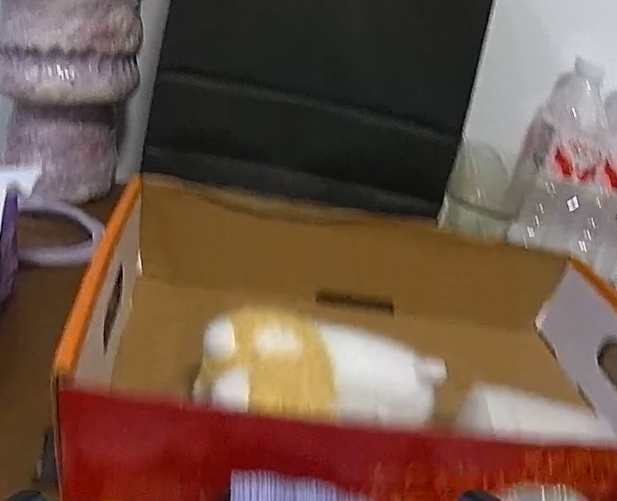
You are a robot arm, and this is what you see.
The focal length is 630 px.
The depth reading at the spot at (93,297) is 10 in.
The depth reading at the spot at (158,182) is 16 in.
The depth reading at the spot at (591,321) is 17 in.
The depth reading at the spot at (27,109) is 20 in.
